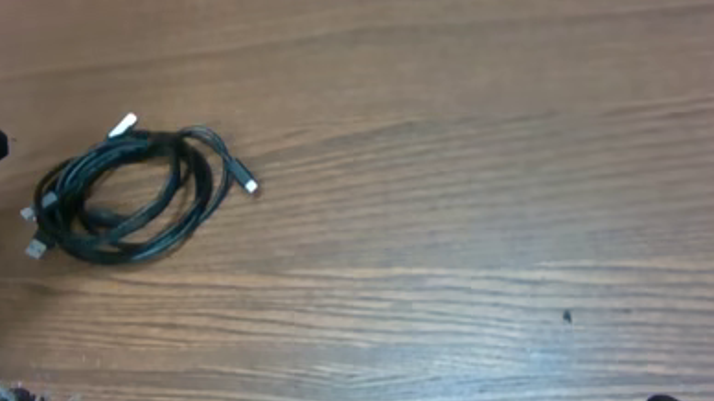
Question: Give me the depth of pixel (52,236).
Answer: 468 mm

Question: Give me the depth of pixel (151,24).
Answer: 577 mm

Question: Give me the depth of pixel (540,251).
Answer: 401 mm

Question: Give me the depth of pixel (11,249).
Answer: 493 mm

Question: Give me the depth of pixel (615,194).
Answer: 408 mm

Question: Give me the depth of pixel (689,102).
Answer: 427 mm

